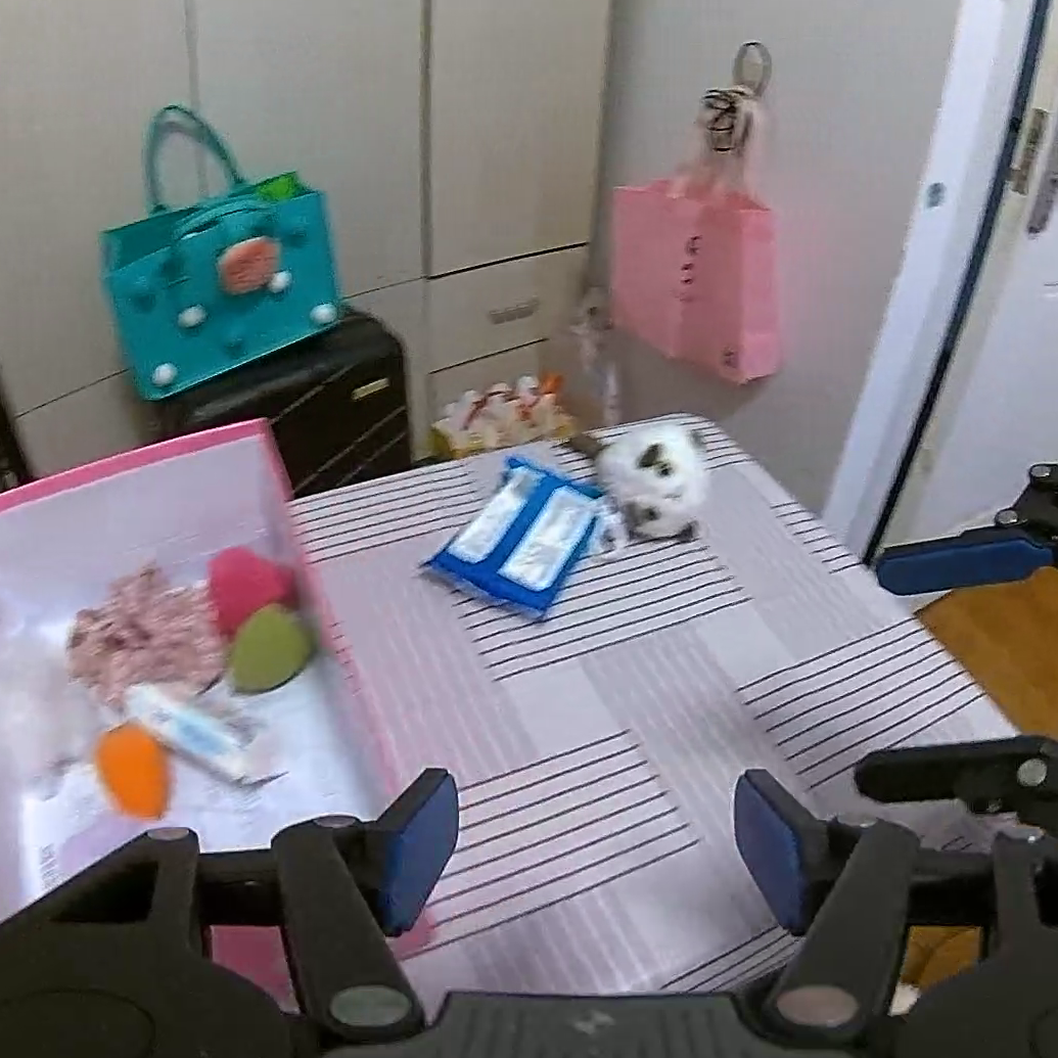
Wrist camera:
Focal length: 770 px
Is it accurate to tell a viewer of this photo that the teal handbag sits on the left side of the blue wipes pack?
yes

To slide the blue wipes pack away from the teal handbag, which way should I push it, left or right, from the camera's view?
right

Suppose the picture is drawn on a screen starting at its bottom row. Which shows up first, the blue wipes pack or the teal handbag?
the blue wipes pack

If the arm's fingers were set just wide enough for the teal handbag, would they be too narrow for the blue wipes pack?
no

Which fits the blank to make this false, farther from or closer to: 'the teal handbag is ___ the camera than the blue wipes pack'?
closer to

Holding which one near the lens would still let the robot see more of the scene, the blue wipes pack or the teal handbag?
the blue wipes pack

